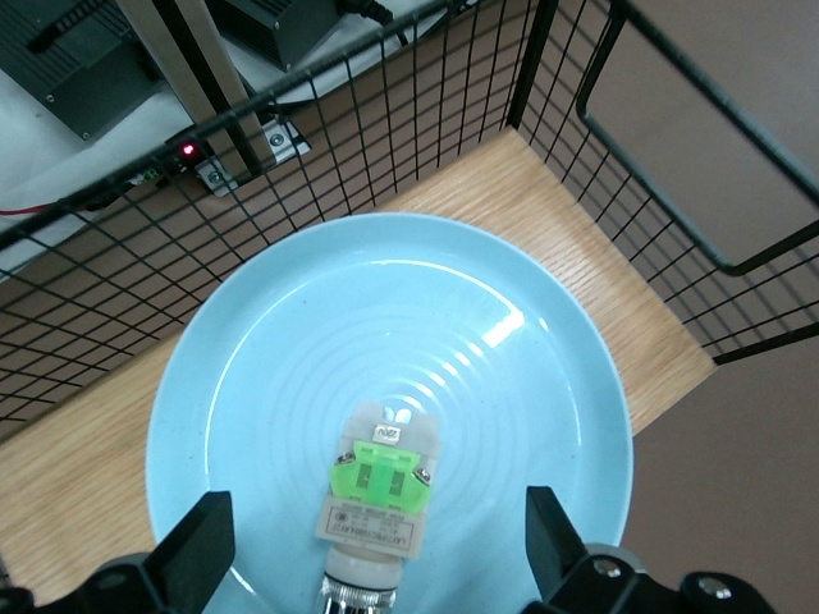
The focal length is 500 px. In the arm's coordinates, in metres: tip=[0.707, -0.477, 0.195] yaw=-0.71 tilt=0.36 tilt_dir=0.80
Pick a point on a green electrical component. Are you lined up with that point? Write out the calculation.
Green electrical component: at (381, 476)
Where the gripper would land: (383, 497)
Gap right in the image ≈ -0.001 m
Gap up in the image ≈ 0.007 m
Image right, in the arm's axes = (cos(yaw), sin(yaw)) = (cos(-0.71), sin(-0.71)) = (0.758, -0.652)
Image up, in the arm's axes = (-sin(yaw), cos(yaw)) = (0.652, 0.758)
Move = gap right · image right + gap up · image up = -0.001 · (0.758, -0.652) + 0.007 · (0.652, 0.758) = (0.004, 0.006) m
Target = tip + move = (0.707, -0.477) + (0.004, 0.006) = (0.711, -0.471) m
Length of the move = √(0.004² + 0.006²) = 0.007 m
Lined up (within 0.02 m)? 0.007 < 0.02, so yes
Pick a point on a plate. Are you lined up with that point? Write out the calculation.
Plate: at (397, 310)
Where the gripper would land: (383, 497)
Gap right in the image ≈ 0.005 m
Gap up in the image ≈ 0.077 m
Image right, in the arm's axes = (cos(yaw), sin(yaw)) = (cos(-0.71), sin(-0.71)) = (0.758, -0.652)
Image up, in the arm's axes = (-sin(yaw), cos(yaw)) = (0.652, 0.758)
Move = gap right · image right + gap up · image up = 0.005 · (0.758, -0.652) + 0.077 · (0.652, 0.758) = (0.054, 0.055) m
Target = tip + move = (0.707, -0.477) + (0.054, 0.055) = (0.761, -0.422) m
Length of the move = √(0.054² + 0.055²) = 0.077 m
Lined up (within 0.02 m)? 0.077 ≥ 0.02, so no
